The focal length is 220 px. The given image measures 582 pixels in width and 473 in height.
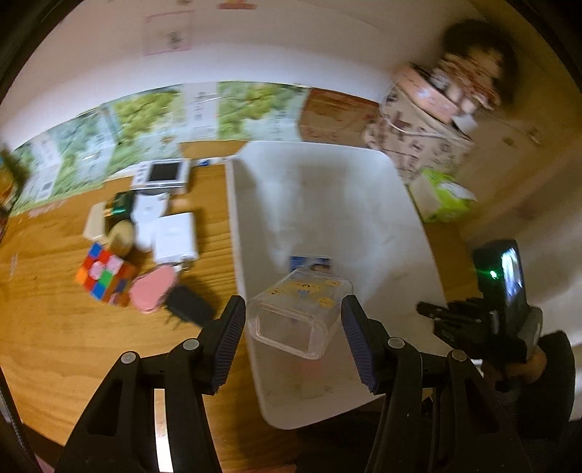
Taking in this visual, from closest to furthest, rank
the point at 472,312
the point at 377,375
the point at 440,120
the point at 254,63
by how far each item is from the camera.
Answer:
the point at 377,375 < the point at 472,312 < the point at 254,63 < the point at 440,120

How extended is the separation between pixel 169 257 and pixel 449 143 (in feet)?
1.591

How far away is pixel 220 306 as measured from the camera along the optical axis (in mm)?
259

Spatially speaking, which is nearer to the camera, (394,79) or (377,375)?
(377,375)

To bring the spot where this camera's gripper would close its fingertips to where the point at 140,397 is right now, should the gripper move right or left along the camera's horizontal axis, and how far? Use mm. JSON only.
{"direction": "left", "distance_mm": 50}

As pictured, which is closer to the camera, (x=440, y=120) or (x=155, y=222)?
(x=155, y=222)

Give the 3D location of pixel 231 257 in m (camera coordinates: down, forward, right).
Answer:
(0.018, 0.286, -0.080)

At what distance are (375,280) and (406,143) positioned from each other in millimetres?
252

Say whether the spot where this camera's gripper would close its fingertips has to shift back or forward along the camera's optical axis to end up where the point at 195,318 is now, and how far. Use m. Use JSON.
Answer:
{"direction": "forward", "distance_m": 0.093}

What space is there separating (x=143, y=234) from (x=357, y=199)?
0.342 m

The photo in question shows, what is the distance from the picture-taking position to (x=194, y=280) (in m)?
0.262

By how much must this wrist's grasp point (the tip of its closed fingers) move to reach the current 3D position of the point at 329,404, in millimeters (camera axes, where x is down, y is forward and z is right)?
(129, 52, 39)

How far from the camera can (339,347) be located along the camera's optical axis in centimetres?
26.9

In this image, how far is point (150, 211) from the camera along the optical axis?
26.2 cm

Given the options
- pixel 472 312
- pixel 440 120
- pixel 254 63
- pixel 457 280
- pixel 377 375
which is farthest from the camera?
pixel 457 280

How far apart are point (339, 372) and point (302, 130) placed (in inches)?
17.09

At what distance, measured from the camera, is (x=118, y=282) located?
0.651 ft

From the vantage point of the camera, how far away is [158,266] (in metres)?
0.242

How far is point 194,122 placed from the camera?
1.139ft

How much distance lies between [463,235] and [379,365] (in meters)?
0.520

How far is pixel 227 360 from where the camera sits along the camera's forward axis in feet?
0.264

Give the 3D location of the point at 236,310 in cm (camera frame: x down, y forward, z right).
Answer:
(3.2, 10.0, -2.6)

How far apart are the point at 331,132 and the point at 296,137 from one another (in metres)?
0.088

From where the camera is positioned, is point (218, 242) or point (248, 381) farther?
point (218, 242)

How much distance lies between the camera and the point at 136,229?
9.74 inches

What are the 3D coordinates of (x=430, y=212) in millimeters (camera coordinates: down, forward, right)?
(-62, 380, 275)

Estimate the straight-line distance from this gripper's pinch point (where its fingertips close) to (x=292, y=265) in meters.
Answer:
0.133
